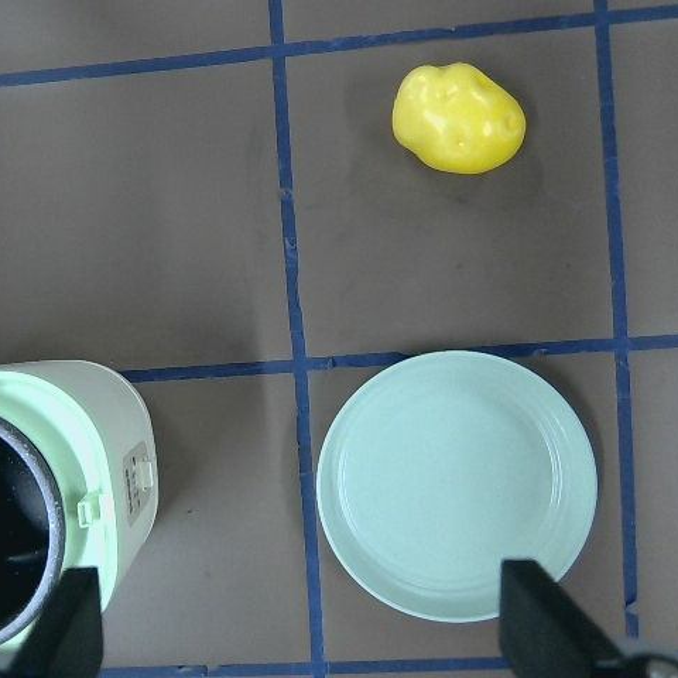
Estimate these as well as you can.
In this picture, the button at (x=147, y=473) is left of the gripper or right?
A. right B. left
B. left
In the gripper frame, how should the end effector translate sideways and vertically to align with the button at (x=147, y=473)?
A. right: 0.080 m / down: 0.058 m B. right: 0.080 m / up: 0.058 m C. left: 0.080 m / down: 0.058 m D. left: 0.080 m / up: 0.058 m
C. left: 0.080 m / down: 0.058 m
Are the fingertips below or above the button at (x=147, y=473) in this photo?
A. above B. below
B. below
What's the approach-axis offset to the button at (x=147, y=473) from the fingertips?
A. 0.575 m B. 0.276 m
B. 0.276 m
